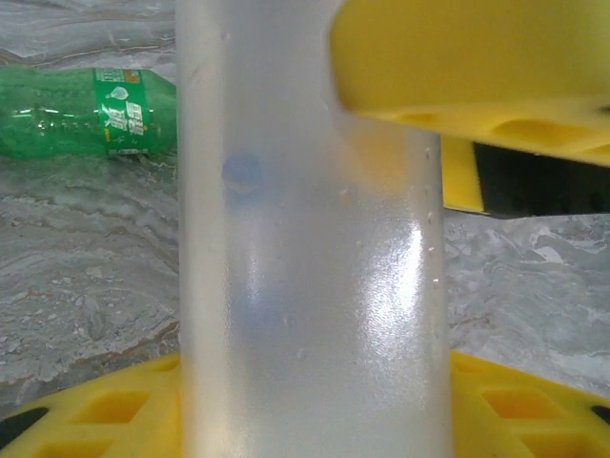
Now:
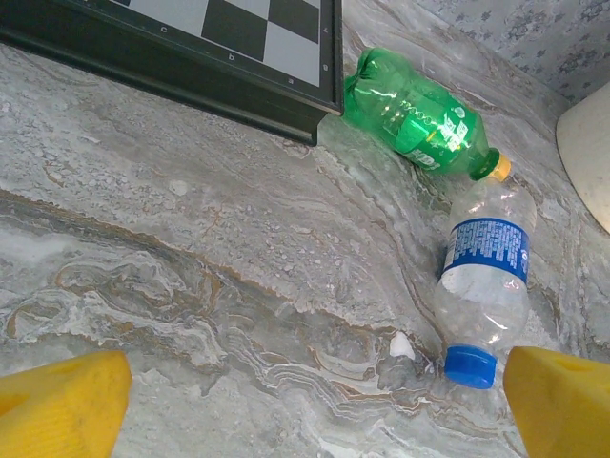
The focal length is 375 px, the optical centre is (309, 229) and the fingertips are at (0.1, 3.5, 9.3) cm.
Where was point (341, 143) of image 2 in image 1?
[33, 178]
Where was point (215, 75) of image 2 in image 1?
out of view
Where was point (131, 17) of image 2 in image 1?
out of view
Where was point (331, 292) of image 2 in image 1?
[82, 336]
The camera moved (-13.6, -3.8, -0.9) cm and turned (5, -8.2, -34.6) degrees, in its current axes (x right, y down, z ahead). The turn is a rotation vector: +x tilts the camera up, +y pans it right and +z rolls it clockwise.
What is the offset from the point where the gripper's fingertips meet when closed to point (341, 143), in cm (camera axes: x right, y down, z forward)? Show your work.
Same point in image 1: (33, 178)
Lens distortion: small
With the camera's turn undone = (33, 178) rotated by (-5, 8.2, 34.6) degrees = (169, 94)
Parallax in x = 169 − 341 = -172 px
Pixels from centre = 169 − 309 = -140 px
Depth = (focal length × move right − pixels from centre × move ahead) / parallax = (375 × (-13.6) − (-140) × (-0.9)) / (-172) = (-5100 − 126) / (-172) = -5226 / (-172) = 30.4 cm
Right of the camera = (x − centre x) × depth / focal length = (341 − 309) × 30.4 / 375 = 2.6 cm
Down from the camera = (y − centre y) × depth / focal length = (143 − 229) × 30.4 / 375 = -7.0 cm
From the fingertips = (right, down, depth) − fingertips = (2.6, -7.0, 30.4) − (0.1, 3.5, 9.3) = (2.5, -10.5, 21.1) cm
Is that point where the fingertips would close? no
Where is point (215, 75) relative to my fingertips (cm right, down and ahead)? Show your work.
Same point in image 1: out of view, so can't triangulate
Estimated depth ≈ 22.3 cm
Right of the camera = (x − centre x) × depth / focal length = (215 − 309) × 22.3 / 375 = -5.6 cm
Down from the camera = (y − centre y) × depth / focal length = (75 − 229) × 22.3 / 375 = -9.2 cm
From the fingertips = (right, down, depth) − fingertips = (-5.6, -9.2, 22.3) − (0.1, 3.5, 9.3) = (-5.7, -12.7, 13.0) cm
Is that point where the fingertips would close? no
